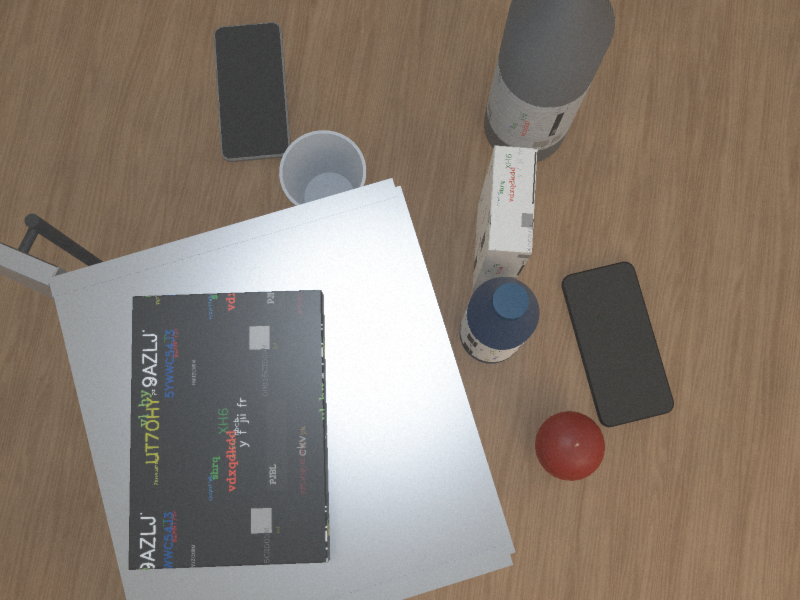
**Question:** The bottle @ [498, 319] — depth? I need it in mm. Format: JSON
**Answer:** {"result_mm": 800}

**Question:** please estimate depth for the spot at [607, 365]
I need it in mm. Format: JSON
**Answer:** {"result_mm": 945}

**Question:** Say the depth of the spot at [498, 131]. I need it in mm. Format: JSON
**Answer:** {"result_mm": 943}

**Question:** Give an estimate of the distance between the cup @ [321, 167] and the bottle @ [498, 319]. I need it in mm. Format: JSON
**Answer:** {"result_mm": 285}

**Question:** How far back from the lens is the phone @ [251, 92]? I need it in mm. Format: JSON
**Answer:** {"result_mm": 998}

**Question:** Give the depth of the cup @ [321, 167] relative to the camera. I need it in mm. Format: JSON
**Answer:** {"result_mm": 973}

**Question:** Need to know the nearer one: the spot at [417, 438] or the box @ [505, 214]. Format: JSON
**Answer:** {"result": "spot at [417, 438]"}

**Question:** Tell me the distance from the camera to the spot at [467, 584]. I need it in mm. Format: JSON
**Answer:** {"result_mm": 915}

